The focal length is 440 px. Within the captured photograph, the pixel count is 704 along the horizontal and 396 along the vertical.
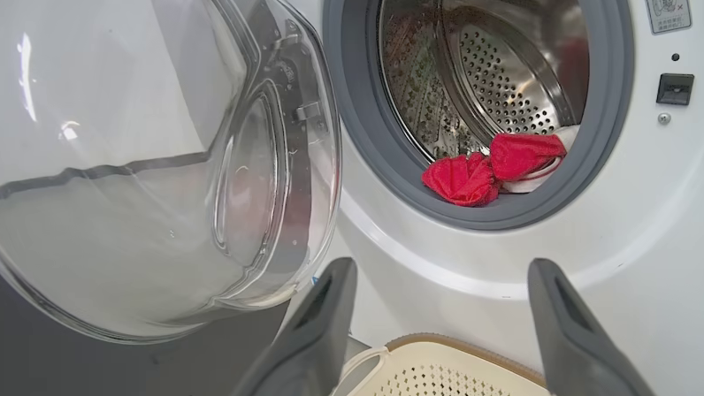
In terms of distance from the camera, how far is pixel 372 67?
0.534m

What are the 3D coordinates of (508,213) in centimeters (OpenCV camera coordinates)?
(15.9, 1.6, 42.2)

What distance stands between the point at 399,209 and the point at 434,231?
2.14 inches

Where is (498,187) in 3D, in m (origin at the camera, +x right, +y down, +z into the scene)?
(0.170, -0.012, 0.486)

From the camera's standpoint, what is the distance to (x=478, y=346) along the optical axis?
514mm

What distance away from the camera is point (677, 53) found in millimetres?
264

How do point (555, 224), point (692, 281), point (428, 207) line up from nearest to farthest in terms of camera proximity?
1. point (692, 281)
2. point (555, 224)
3. point (428, 207)

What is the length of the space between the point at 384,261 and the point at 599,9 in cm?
38.6

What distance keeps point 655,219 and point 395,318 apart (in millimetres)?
384

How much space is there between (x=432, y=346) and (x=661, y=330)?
275 mm

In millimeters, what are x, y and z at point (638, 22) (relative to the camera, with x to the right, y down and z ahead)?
(201, -125, 274)

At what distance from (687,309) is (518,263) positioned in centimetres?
16.3

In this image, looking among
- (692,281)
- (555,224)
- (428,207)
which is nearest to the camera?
(692,281)

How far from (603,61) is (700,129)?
86 mm

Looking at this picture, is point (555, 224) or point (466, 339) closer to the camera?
point (555, 224)

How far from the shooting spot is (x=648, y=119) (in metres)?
0.295

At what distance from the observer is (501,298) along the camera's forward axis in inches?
17.90

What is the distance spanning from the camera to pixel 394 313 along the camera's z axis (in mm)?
612

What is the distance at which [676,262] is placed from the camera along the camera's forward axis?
306mm

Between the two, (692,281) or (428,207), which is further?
(428,207)

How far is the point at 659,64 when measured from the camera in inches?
10.83

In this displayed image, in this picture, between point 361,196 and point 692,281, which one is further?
point 361,196

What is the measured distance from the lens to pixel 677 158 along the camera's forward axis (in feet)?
0.950
